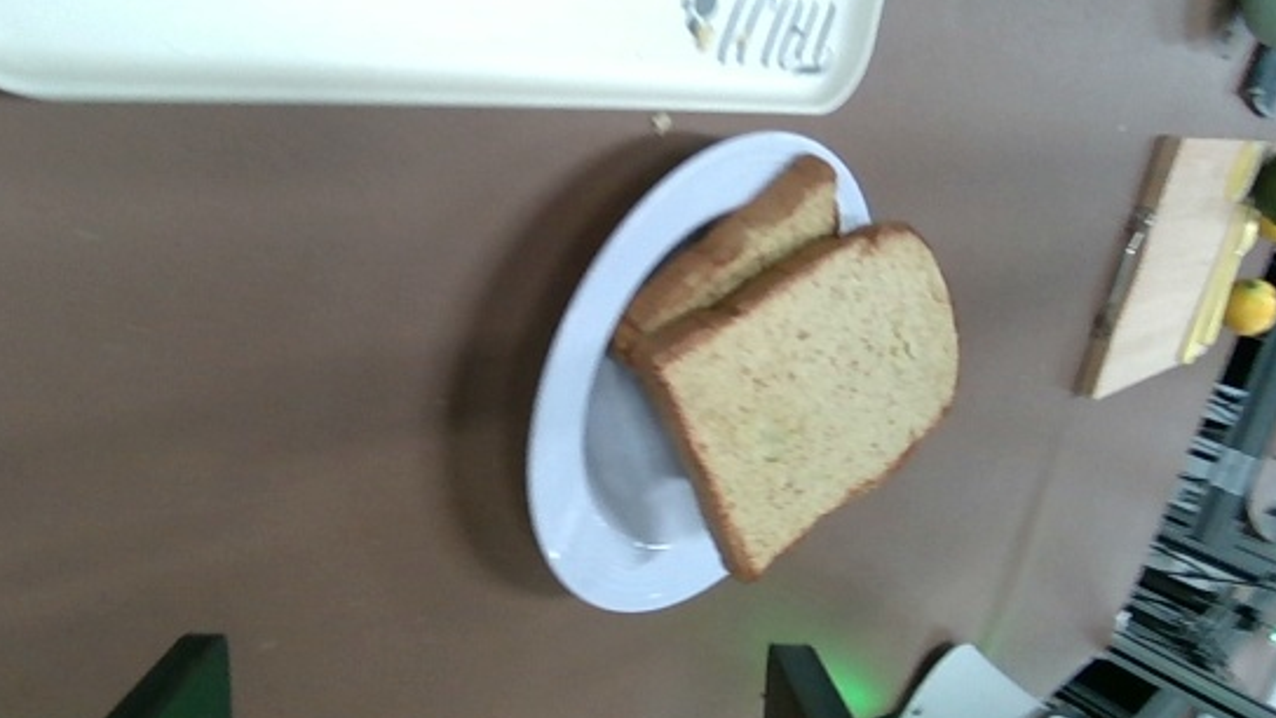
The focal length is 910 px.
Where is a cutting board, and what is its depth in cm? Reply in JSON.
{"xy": [1192, 226], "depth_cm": 84.1}
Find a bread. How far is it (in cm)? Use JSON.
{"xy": [796, 390], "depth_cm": 36.7}
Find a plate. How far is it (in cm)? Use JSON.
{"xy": [625, 538], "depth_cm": 39.8}
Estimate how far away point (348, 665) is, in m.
0.353
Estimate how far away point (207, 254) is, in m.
0.262
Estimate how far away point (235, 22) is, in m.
0.243
